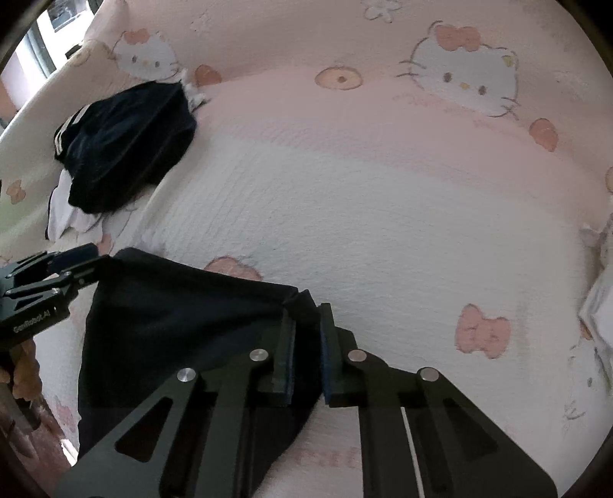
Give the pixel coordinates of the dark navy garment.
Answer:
(184,326)

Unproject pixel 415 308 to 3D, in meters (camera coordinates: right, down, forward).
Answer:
(0.084, 0.040, 0.165)

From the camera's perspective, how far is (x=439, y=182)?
0.694ft

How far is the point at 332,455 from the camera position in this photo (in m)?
0.123

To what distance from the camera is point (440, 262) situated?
177 millimetres

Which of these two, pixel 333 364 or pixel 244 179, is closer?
pixel 333 364

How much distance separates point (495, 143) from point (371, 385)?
373 mm

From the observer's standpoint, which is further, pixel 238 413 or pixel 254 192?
pixel 254 192

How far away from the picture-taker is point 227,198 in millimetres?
220

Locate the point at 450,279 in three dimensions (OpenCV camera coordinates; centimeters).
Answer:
(12.0, 2.0, 17.1)

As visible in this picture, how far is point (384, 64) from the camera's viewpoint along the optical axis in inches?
10.70

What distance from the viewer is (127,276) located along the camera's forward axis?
0.464 feet

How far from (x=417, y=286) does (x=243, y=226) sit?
0.156 meters

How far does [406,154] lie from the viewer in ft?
0.754

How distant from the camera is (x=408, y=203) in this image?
203mm

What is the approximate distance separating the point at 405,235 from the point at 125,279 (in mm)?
230

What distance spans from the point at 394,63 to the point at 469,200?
258 millimetres

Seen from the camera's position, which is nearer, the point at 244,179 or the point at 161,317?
the point at 161,317
